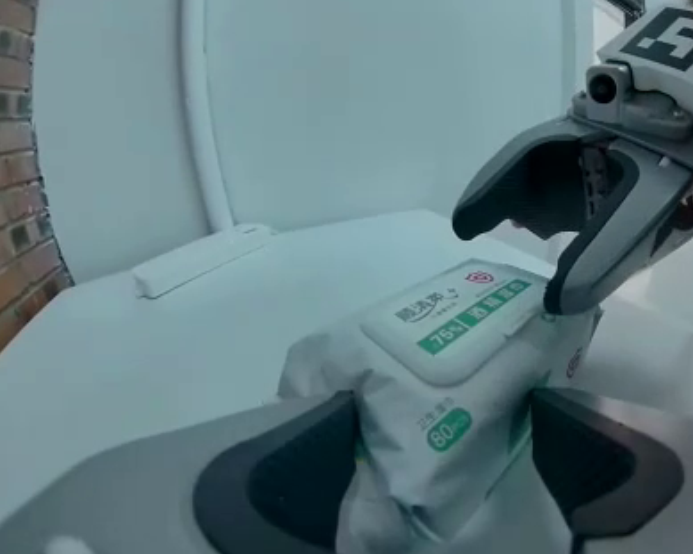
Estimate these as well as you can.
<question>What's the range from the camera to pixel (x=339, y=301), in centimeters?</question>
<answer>I'd say 29.2cm.</answer>
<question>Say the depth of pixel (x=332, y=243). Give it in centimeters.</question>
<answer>The camera is 45.1cm from pixel (x=332, y=243).</answer>
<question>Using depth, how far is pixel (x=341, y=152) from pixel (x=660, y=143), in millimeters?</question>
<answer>Just about 512mm.</answer>
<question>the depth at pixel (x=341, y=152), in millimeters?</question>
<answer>Somewhere near 513mm.</answer>
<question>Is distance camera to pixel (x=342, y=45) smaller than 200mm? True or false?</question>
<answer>False.</answer>
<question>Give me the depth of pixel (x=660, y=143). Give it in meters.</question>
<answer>0.060m from the camera.</answer>
